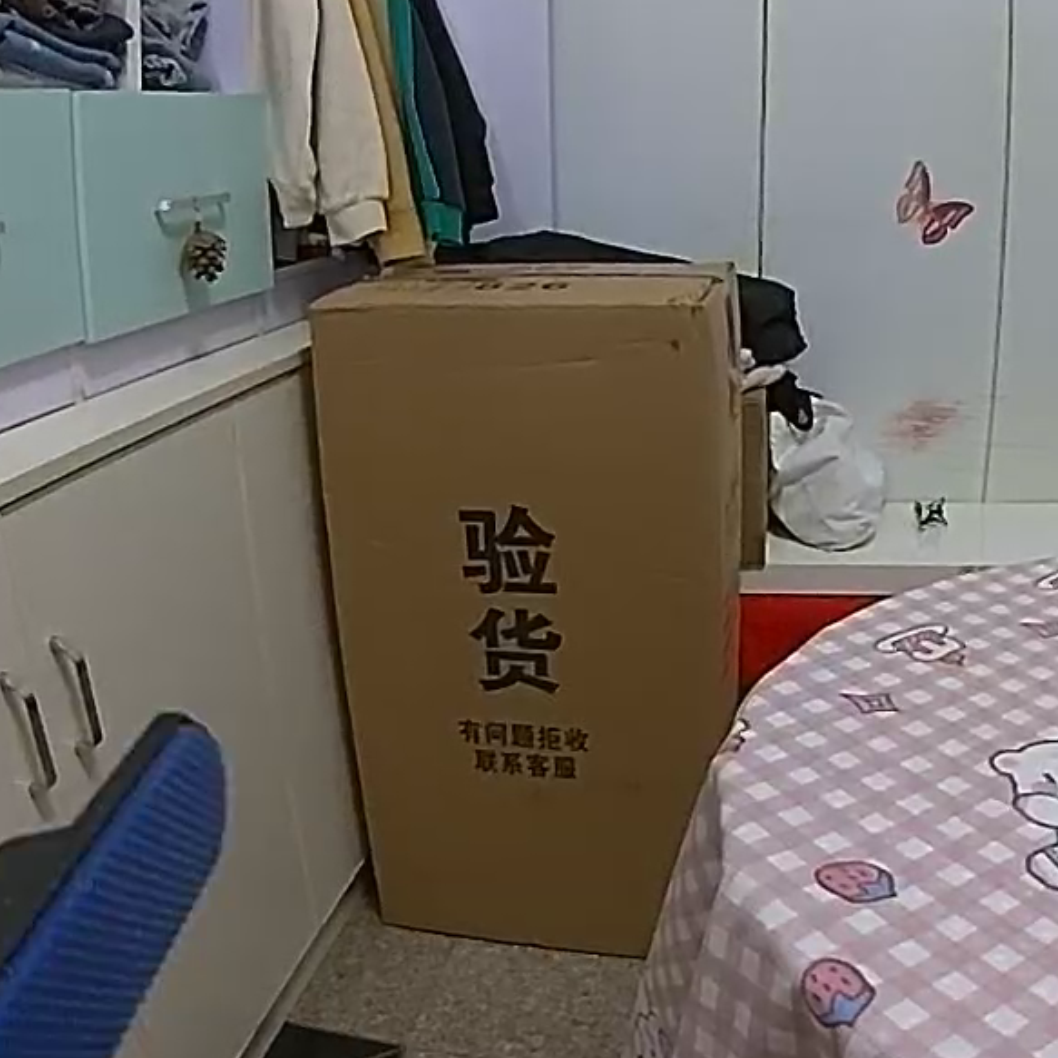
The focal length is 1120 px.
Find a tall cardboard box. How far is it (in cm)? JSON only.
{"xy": [527, 436], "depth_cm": 114.1}
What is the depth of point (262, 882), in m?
1.07
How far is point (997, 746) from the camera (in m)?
0.49
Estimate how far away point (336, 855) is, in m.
1.26
